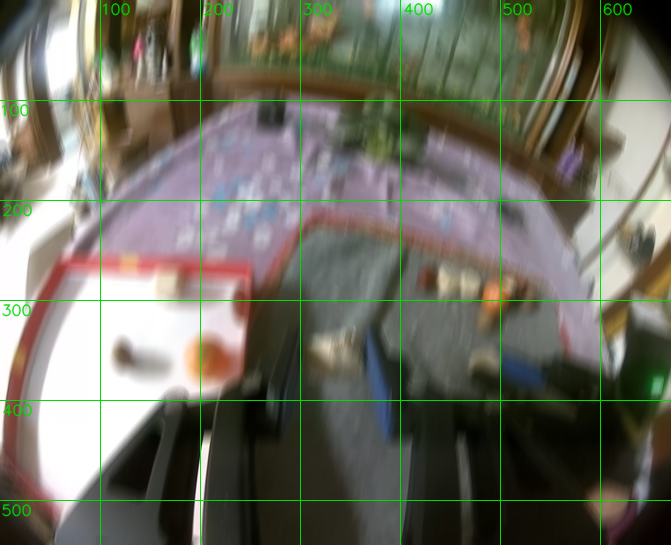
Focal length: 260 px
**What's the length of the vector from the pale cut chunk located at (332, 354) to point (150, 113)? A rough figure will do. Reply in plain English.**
The distance is about 1663 mm.

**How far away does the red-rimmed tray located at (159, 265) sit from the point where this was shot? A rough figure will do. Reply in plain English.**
Maybe 201 mm.

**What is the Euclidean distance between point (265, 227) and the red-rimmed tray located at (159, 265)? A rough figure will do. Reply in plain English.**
My estimate is 126 mm.

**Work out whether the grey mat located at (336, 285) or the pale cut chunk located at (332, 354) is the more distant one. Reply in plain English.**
The grey mat is further.

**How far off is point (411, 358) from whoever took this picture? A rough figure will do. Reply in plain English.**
209 mm or so.

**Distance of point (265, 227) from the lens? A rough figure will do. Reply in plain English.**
It's 283 mm away.

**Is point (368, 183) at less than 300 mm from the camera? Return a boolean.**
false

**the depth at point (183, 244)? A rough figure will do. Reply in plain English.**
252 mm or so.

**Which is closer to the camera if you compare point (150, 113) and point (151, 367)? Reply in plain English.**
The nearer one is point (151, 367).

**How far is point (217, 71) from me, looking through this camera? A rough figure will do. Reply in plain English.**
It's about 965 mm away.

